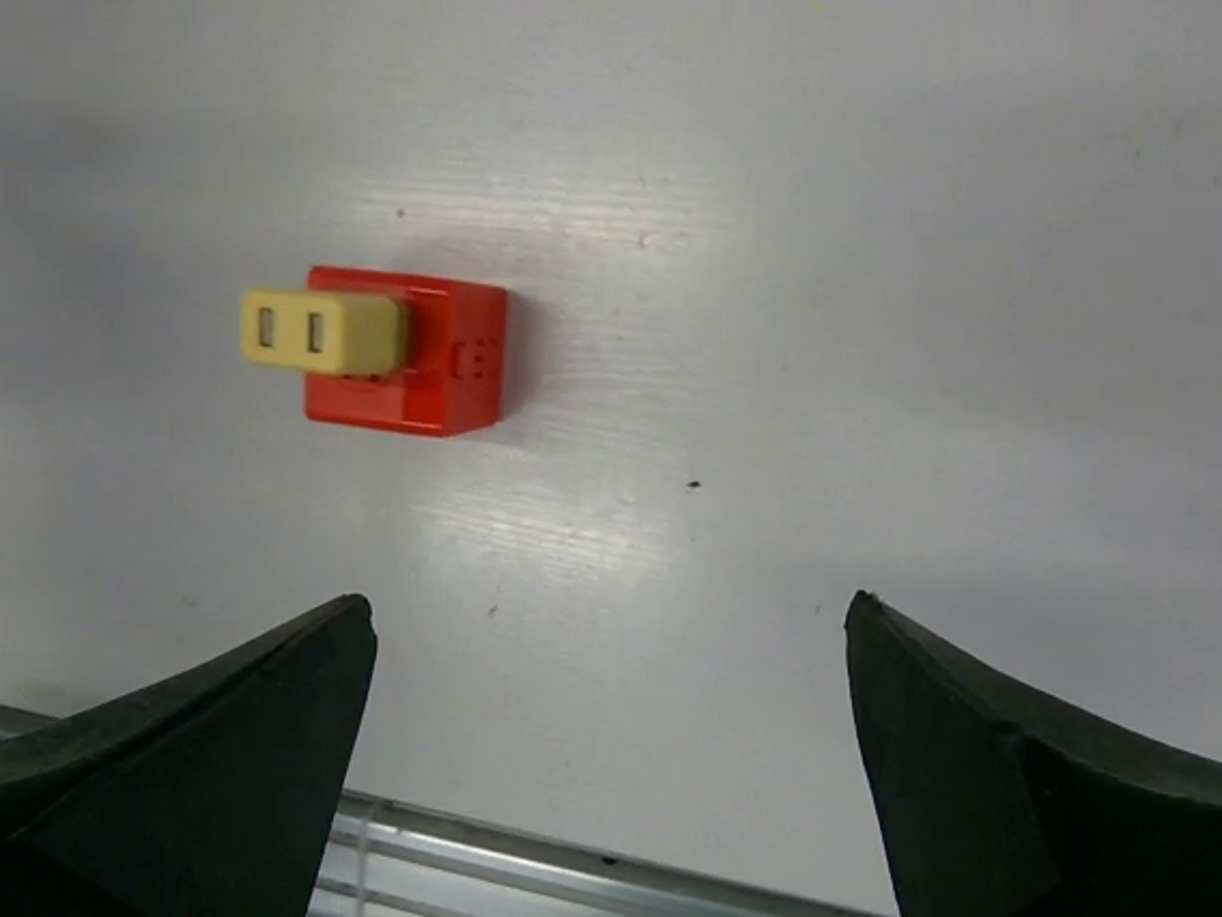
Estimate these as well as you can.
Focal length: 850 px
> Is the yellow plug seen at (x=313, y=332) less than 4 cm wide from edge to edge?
yep
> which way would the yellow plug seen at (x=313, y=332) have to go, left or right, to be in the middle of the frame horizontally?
right
